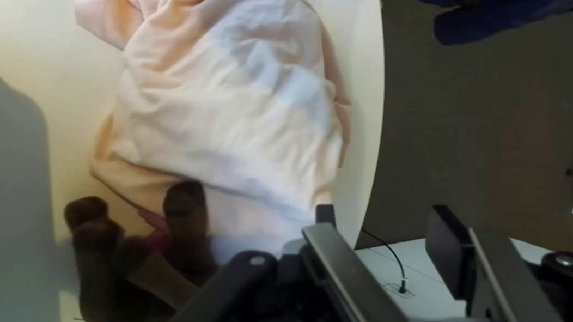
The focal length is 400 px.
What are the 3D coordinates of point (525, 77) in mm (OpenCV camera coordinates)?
(1703, -599, 2771)

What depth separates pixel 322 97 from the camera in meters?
0.32

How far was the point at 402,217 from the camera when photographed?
2385mm

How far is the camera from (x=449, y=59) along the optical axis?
2294 mm

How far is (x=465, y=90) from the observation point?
8.006ft

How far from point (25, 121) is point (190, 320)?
0.958ft

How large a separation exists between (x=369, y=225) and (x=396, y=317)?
7.324 ft

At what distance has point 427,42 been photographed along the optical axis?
2166mm

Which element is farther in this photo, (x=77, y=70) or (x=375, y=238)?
(x=375, y=238)

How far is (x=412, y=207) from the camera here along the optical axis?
242.1 centimetres

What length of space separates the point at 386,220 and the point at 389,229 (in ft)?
0.23

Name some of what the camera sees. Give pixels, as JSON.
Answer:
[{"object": "dark brown moose toy", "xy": [119, 281]}]

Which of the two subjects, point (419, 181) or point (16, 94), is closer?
point (16, 94)

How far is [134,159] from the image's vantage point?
31.9 cm

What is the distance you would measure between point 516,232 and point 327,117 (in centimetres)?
351.7

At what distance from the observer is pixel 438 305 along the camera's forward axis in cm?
163.4

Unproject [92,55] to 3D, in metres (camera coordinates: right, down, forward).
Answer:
(-0.153, -0.083, 0.330)

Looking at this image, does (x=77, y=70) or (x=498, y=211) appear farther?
(x=498, y=211)
